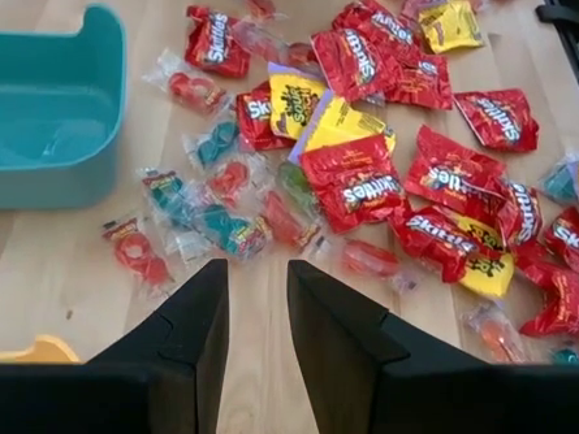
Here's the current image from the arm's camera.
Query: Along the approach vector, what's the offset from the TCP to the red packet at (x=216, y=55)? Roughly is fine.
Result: 32 cm
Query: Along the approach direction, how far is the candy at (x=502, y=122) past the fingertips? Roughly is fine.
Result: 30 cm
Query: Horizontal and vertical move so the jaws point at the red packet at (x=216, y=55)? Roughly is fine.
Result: 2 cm left, 5 cm up
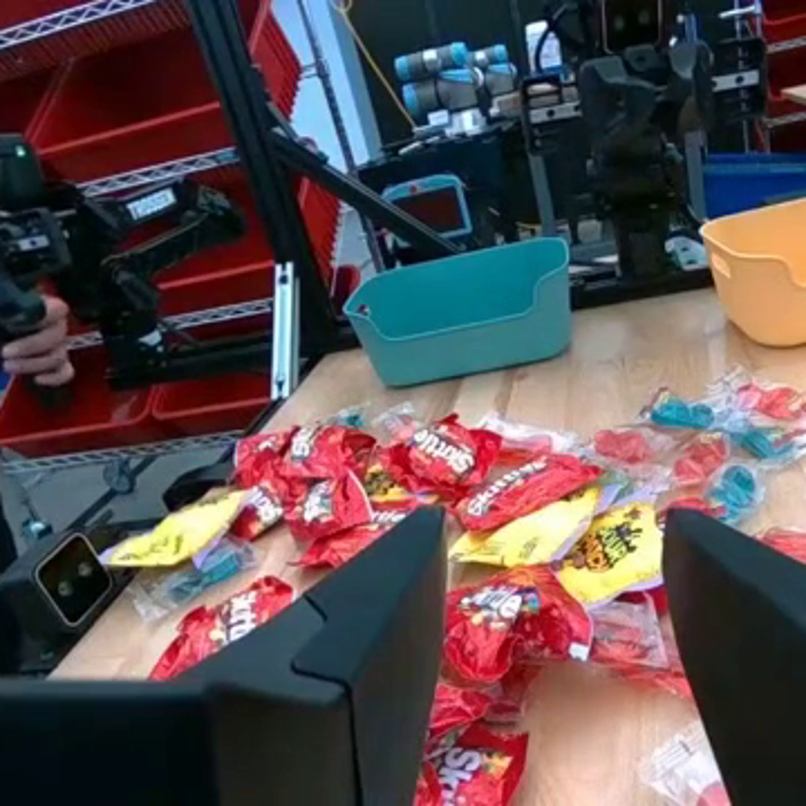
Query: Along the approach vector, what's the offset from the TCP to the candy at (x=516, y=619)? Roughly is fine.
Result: 15 cm
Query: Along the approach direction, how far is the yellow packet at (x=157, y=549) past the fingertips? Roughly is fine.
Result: 29 cm
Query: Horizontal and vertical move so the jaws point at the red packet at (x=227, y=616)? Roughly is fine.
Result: 15 cm left, 18 cm down
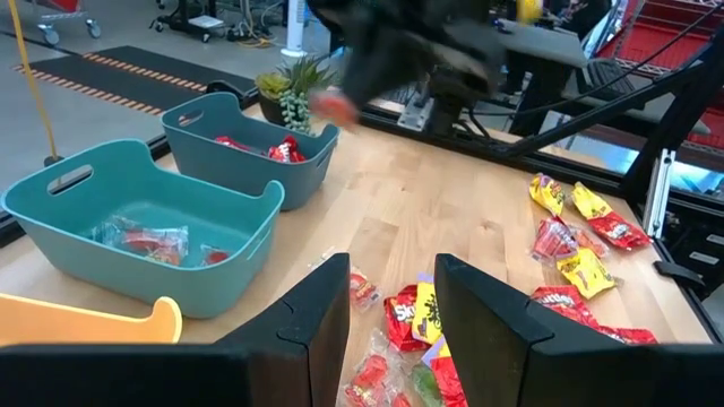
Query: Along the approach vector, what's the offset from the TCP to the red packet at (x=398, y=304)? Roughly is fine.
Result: 20 cm
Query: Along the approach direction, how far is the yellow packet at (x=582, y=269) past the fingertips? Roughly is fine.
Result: 30 cm
